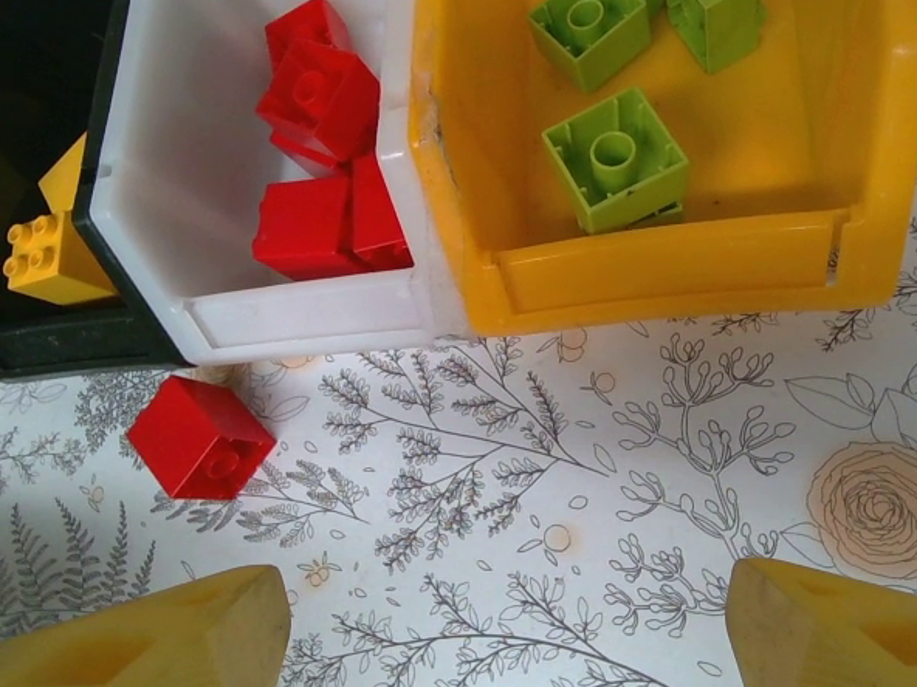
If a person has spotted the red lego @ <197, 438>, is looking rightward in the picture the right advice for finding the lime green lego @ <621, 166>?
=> Yes
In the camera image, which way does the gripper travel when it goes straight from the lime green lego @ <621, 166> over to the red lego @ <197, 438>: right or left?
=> Left
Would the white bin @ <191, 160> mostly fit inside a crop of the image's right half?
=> No
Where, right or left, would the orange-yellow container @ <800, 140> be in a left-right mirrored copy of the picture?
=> Left
